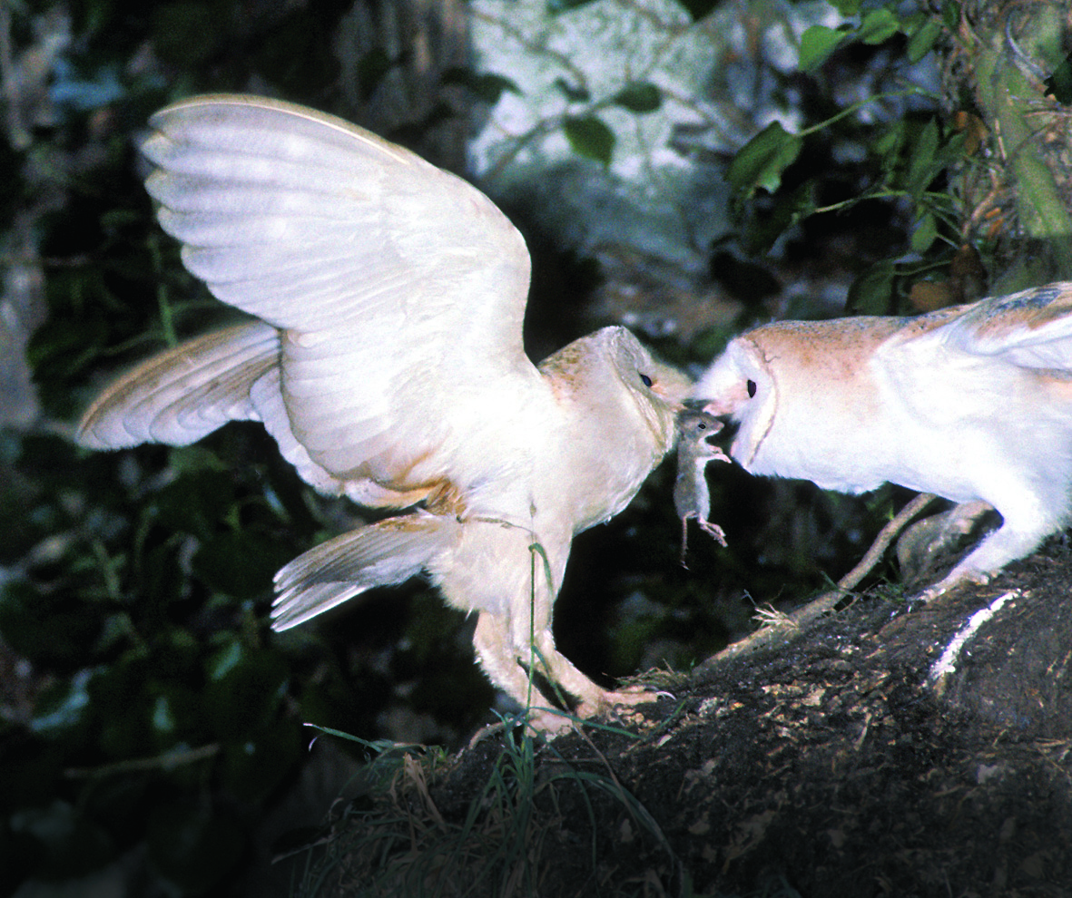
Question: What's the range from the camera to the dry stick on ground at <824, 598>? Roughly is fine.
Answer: 83 centimetres, roughly.

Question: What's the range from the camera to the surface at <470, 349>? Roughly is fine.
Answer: 69 centimetres, roughly.

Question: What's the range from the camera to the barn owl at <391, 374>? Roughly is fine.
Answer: 69 centimetres, roughly.

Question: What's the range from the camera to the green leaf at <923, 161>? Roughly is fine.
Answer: 84 centimetres, roughly.

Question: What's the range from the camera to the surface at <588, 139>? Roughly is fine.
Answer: 113 centimetres, roughly.

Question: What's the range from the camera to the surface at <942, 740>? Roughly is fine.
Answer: 64 centimetres, roughly.

